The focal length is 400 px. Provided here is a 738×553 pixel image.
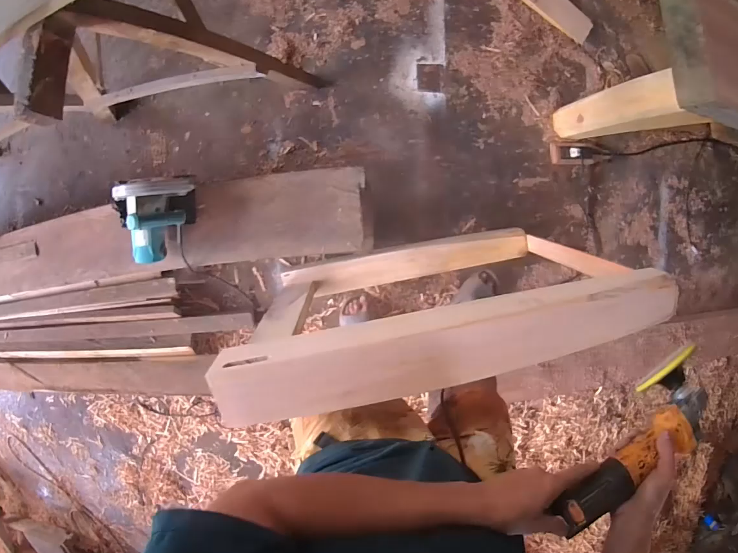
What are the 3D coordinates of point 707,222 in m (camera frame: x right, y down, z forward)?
(1.534, -0.287, 1.303)

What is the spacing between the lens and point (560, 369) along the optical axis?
1268 mm

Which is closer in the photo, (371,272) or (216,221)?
(216,221)

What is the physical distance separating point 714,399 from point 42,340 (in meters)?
3.36

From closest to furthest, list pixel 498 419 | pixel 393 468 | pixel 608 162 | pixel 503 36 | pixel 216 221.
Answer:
pixel 393 468
pixel 498 419
pixel 216 221
pixel 503 36
pixel 608 162

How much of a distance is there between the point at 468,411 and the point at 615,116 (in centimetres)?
82.1

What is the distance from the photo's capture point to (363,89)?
1.14m

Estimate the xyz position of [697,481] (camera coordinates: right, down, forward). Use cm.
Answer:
(174.7, 106.0, 134.1)

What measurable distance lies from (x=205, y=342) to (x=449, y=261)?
2.791 feet

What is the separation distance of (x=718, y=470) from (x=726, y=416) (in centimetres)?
39.6

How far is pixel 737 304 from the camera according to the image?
1424mm

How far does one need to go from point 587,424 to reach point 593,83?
1.36 meters

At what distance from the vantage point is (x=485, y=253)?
1.09 meters

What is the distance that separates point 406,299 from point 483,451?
736 millimetres

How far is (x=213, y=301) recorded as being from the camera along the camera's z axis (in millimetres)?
1290

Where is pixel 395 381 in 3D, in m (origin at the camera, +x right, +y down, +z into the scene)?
(0.035, 0.141, 0.520)

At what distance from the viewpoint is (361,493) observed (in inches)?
12.85

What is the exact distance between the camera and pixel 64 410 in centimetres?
131.9

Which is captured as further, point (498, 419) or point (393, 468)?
point (498, 419)

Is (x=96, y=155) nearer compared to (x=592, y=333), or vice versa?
(x=592, y=333)

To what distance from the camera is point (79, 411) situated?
52.01 inches

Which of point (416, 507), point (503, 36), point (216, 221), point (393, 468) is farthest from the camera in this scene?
point (503, 36)

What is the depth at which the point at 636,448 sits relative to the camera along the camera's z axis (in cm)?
35.7
